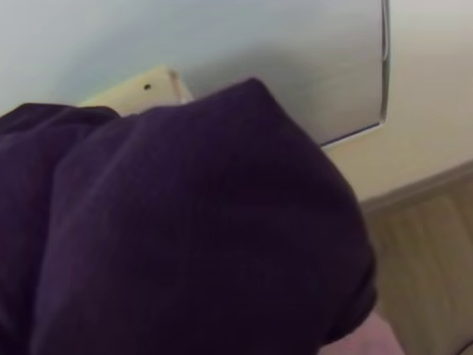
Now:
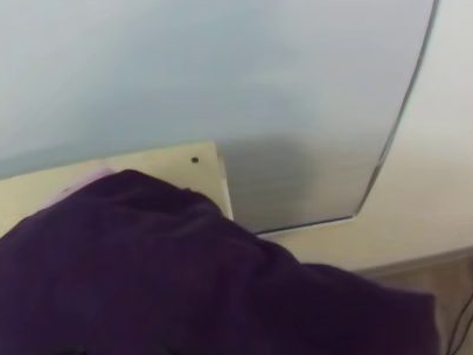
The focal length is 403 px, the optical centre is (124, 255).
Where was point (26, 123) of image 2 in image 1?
[0, 99]
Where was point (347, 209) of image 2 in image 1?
[371, 115]
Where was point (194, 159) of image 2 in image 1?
[146, 86]
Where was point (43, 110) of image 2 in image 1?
[10, 82]
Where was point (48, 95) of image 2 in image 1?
[8, 67]
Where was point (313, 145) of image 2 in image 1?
[303, 49]
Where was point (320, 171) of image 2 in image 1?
[324, 76]
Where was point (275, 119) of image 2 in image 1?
[248, 30]
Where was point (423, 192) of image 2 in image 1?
[449, 81]
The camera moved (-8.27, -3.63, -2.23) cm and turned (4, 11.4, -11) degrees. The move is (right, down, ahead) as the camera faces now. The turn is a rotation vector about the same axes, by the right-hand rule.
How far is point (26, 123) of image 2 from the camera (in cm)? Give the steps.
Same point in image 1: (0, 99)
Lens distortion: too large to triangulate
Estimated depth: about 43.4 cm
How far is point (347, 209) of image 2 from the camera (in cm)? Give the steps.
Same point in image 1: (371, 115)
Lens distortion: too large to triangulate
Estimated depth: about 66.3 cm
